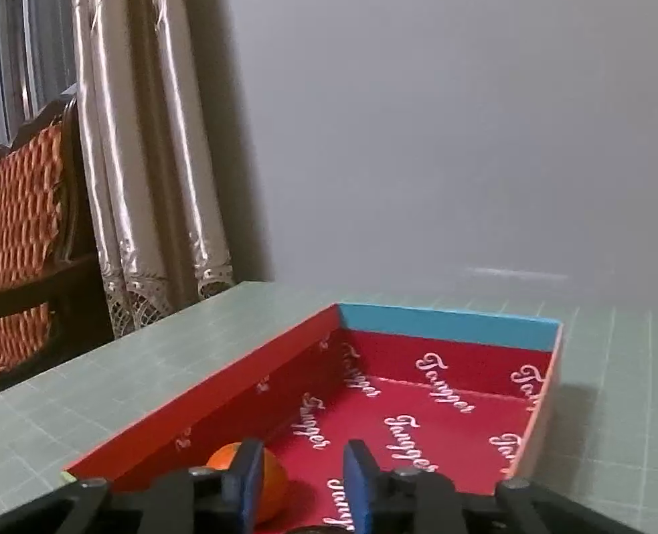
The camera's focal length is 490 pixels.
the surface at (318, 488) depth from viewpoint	0.246 metres
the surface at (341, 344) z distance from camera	0.371 metres
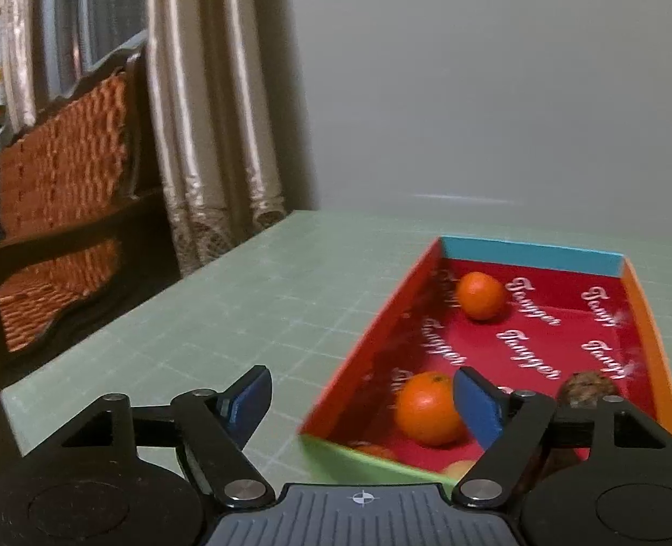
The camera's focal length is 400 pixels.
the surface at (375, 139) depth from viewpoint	0.625 metres
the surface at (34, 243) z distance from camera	0.509 metres
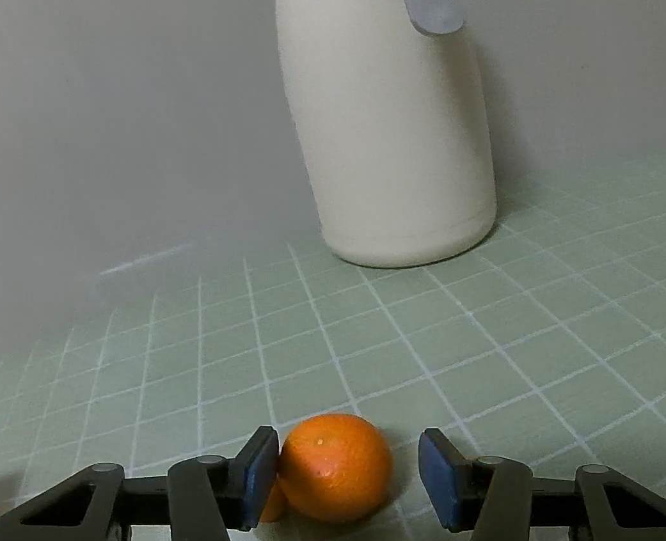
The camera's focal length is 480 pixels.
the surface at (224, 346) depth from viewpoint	0.279 metres
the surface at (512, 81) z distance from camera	0.399 metres
